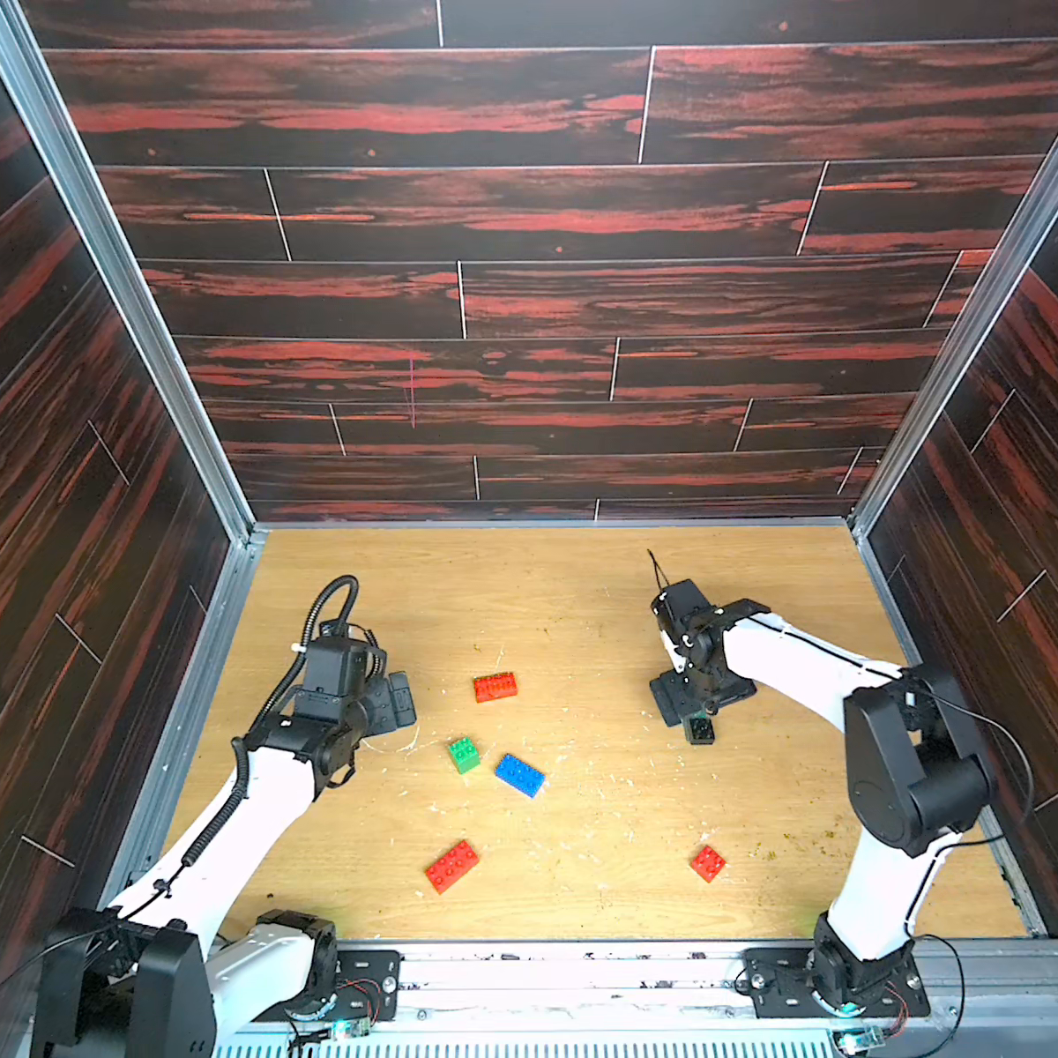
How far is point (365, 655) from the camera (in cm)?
68.6
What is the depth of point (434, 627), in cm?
108.2
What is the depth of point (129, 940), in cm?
43.2
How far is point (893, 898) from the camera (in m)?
0.572
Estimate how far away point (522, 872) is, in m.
0.838
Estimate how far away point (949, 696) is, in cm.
51.4
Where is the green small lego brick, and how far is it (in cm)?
(465, 756), 89.8 cm
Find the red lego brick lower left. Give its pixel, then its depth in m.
(450, 869), 0.822 m
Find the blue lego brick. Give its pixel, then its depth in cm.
(529, 780), 89.4 cm
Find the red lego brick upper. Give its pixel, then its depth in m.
(487, 688), 0.986 m
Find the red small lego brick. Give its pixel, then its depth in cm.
(706, 862), 82.6 cm
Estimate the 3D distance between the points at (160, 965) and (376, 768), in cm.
52.8
